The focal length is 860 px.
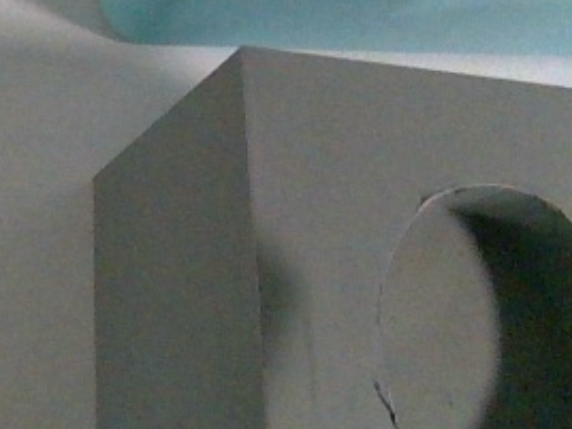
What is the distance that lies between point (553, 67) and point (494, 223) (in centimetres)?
13.7

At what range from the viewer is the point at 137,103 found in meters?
0.205

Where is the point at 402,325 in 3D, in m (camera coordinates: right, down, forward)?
(0.018, 0.018, 0.145)

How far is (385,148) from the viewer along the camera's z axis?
5.33 inches

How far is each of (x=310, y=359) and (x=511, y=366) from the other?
0.049 meters

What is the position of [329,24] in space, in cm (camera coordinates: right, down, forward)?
(1.0, -4.6, 20.8)

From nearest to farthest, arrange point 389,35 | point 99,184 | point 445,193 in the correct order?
1. point 445,193
2. point 99,184
3. point 389,35

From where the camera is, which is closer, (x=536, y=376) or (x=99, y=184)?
(x=536, y=376)

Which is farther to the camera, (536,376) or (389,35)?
(389,35)

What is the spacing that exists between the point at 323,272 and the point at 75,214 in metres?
0.085

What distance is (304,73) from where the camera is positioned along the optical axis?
131 mm

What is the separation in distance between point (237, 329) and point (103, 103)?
0.094m

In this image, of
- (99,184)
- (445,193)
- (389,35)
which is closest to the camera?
(445,193)

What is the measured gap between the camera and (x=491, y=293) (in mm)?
157

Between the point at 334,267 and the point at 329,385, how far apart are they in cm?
1.6

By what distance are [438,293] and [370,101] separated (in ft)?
0.119

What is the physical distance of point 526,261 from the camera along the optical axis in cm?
15.9

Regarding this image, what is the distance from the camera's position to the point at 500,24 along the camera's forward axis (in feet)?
0.742

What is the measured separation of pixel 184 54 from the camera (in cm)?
21.4

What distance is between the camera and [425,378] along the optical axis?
0.476 feet

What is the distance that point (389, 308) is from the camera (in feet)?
0.475

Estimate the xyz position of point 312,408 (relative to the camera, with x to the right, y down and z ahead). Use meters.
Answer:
(0.003, 0.026, 0.120)
